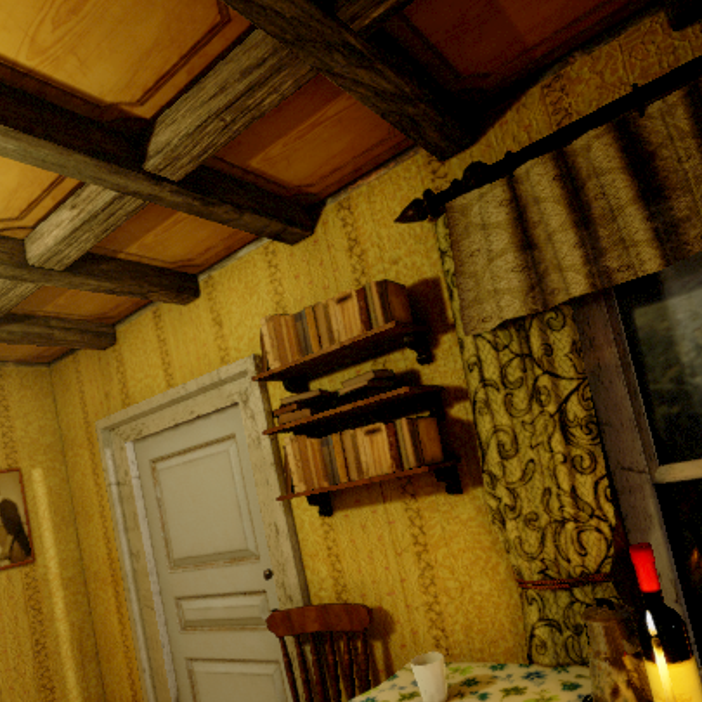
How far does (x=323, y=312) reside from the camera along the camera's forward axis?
7.68 ft

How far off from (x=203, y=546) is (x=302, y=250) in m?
1.79

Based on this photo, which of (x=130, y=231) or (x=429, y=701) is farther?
(x=130, y=231)

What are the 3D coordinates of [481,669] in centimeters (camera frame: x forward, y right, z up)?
(186, 47, -116)

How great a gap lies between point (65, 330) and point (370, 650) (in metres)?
2.53

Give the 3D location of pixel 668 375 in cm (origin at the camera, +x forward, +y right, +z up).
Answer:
(183, 107, -9)

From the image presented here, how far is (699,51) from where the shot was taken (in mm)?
1811

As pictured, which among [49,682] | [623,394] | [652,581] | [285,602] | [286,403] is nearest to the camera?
[652,581]

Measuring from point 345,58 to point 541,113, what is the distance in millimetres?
817

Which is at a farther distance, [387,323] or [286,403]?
[286,403]

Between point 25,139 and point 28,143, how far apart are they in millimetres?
17

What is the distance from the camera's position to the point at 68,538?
3.82 metres

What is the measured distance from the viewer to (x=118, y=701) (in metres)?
3.53

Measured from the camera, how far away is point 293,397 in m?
2.46

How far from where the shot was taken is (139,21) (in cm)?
159

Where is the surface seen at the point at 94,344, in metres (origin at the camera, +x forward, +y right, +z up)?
(3.57, -1.60, 0.02)

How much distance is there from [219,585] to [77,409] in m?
1.70

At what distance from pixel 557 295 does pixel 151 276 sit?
6.71ft

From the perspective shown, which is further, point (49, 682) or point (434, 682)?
point (49, 682)

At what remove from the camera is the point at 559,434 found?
1791 mm

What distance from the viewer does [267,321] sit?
8.28 feet

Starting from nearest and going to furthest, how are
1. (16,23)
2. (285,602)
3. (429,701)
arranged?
(16,23), (429,701), (285,602)

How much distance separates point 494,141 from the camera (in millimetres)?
2193
